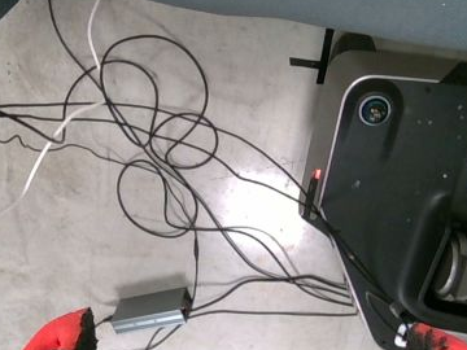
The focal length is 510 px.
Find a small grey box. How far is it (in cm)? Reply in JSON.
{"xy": [165, 307], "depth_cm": 138.9}
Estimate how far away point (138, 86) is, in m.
1.183
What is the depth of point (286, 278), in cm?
139.1
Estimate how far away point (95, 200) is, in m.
1.353
